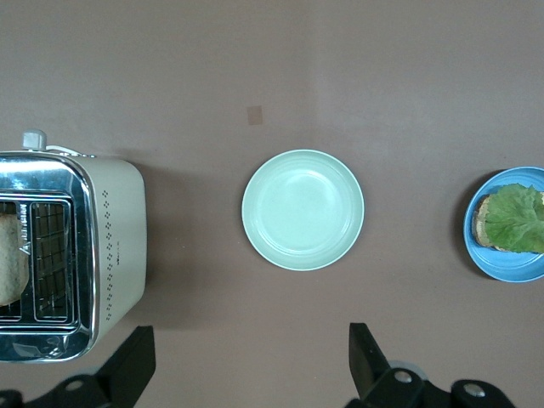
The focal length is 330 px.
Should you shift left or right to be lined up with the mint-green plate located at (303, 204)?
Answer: The answer is right.
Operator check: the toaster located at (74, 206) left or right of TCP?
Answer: Hmm, left.
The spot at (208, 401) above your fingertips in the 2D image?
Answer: No.
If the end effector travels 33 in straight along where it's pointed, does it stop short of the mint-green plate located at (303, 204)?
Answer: no
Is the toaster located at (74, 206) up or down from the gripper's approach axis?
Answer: Move the gripper up.
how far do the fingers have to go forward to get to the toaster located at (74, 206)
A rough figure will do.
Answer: Looks like 21 cm.
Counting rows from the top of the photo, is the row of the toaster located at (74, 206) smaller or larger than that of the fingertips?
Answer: The row number is smaller for the toaster located at (74, 206).
